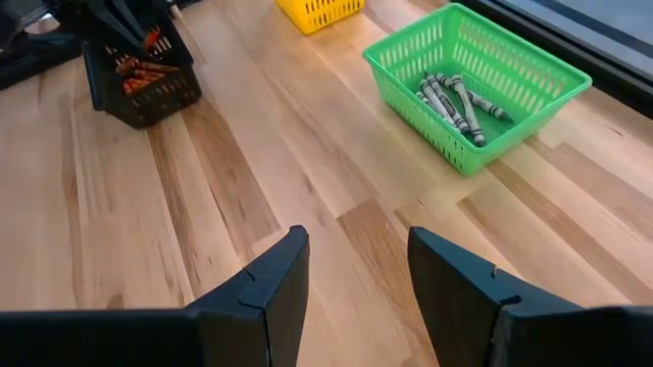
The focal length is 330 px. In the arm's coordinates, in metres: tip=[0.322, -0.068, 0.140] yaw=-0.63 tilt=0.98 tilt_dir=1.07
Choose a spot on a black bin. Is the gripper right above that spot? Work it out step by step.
Black bin: at (141, 108)
Spot straight below the gripper: (390, 330)
Error right in the picture ≈ -0.248 m
Error up in the picture ≈ 0.228 m
Picture right, in the arm's axes = (cos(yaw), sin(yaw)) = (cos(-0.63), sin(-0.63)) = (0.808, -0.589)
Picture up, in the arm's axes = (-sin(yaw), cos(yaw)) = (0.589, 0.808)
Move = error right × picture right + error up × picture up = -0.248 × (0.808, -0.589) + 0.228 × (0.589, 0.808) = (-0.066, 0.330) m
Target = tip + move = (0.322, -0.068) + (-0.066, 0.330) = (0.256, 0.262) m
Length of the move = √((-0.066)² + 0.330²) = 0.337 m
Lined up (within 0.02 m)? 0.337 ≥ 0.02, so no
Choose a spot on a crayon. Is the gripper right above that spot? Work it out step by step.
Crayon: at (445, 102)
Spot straight below the gripper: (390, 330)
Error right in the picture ≈ 0.072 m
Error up in the picture ≈ 0.198 m
Picture right, in the arm's axes = (cos(yaw), sin(yaw)) = (cos(-0.63), sin(-0.63)) = (0.808, -0.589)
Picture up, in the arm's axes = (-sin(yaw), cos(yaw)) = (0.589, 0.808)
Move = error right × picture right + error up × picture up = 0.072 × (0.808, -0.589) + 0.198 × (0.589, 0.808) = (0.175, 0.118) m
Target = tip + move = (0.322, -0.068) + (0.175, 0.118) = (0.497, 0.050) m
Length of the move = √(0.175² + 0.118²) = 0.211 m
Lined up (within 0.02 m)? 0.211 ≥ 0.02, so no
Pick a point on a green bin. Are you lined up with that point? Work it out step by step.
Green bin: at (454, 44)
Spot straight below the gripper: (390, 330)
Error right in the picture ≈ 0.094 m
Error up in the picture ≈ 0.265 m
Picture right, in the arm's axes = (cos(yaw), sin(yaw)) = (cos(-0.63), sin(-0.63)) = (0.808, -0.589)
Picture up, in the arm's axes = (-sin(yaw), cos(yaw)) = (0.589, 0.808)
Move = error right × picture right + error up × picture up = 0.094 × (0.808, -0.589) + 0.265 × (0.589, 0.808) = (0.232, 0.159) m
Target = tip + move = (0.322, -0.068) + (0.232, 0.159) = (0.554, 0.091) m
Length of the move = √(0.232² + 0.159²) = 0.281 m
Lined up (within 0.02 m)? 0.281 ≥ 0.02, so no
